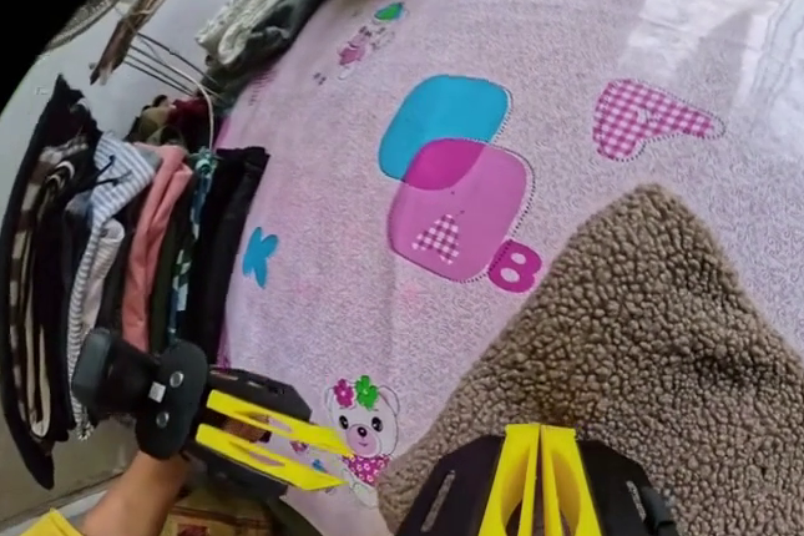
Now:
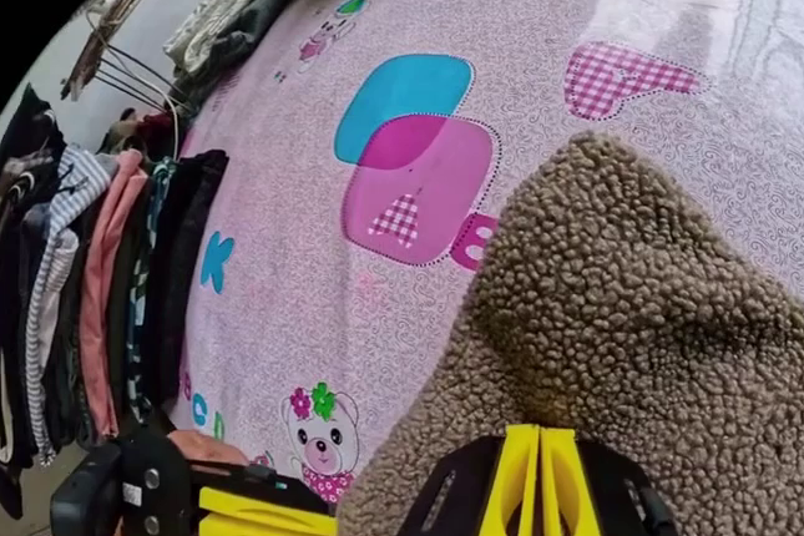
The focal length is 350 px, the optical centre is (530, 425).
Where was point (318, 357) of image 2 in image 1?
[362, 353]
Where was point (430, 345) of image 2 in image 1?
[467, 352]
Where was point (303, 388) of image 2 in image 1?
[346, 380]
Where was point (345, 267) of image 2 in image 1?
[391, 276]
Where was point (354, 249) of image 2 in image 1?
[399, 261]
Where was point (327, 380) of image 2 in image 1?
[370, 374]
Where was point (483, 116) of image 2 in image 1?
[519, 147]
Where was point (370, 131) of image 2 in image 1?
[414, 150]
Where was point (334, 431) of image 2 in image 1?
[375, 420]
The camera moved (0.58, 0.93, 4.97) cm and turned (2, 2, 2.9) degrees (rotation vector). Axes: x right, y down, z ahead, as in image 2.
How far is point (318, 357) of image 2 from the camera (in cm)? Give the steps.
In image 1: (362, 353)
Lens distortion: too large to triangulate
Depth ~ 29.6 cm
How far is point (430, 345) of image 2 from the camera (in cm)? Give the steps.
In image 1: (467, 352)
Lens distortion: small
With the camera's turn undone = (467, 352) rotated by (-2, -2, -2.9) degrees = (451, 368)
Parallax in y = 368 - 345 = 23 px
Pixels from centre = 368 - 425 = -57 px
Depth = (focal length * move down - pixels from centre * move ahead) / parallax = (350 * 0.93 - (-57) * 4.97) / 23 = (325.5 - (-283.29)) / 23 = 608.79 / 23 = 26.5 cm
